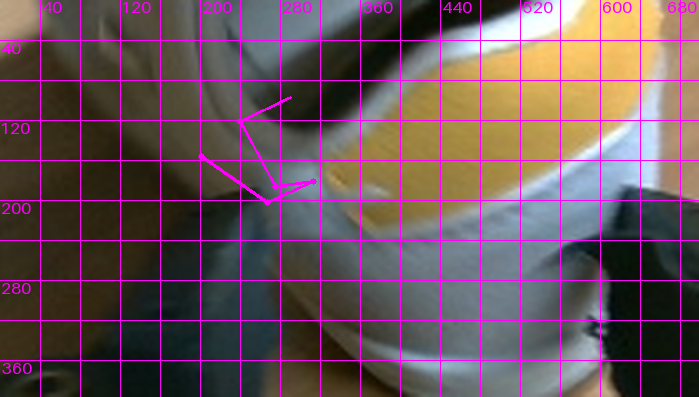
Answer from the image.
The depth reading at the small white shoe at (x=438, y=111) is 9 cm.
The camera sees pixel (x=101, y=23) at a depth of 12 cm.
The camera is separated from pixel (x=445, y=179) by 9 cm.
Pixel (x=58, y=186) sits 18 cm from the camera.
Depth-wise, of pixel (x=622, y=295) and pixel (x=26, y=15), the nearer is pixel (x=622, y=295).
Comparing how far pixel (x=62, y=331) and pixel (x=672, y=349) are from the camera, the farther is pixel (x=62, y=331).
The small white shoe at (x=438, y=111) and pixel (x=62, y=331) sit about 11 cm from each other.
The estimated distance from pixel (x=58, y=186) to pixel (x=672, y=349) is 14 cm.
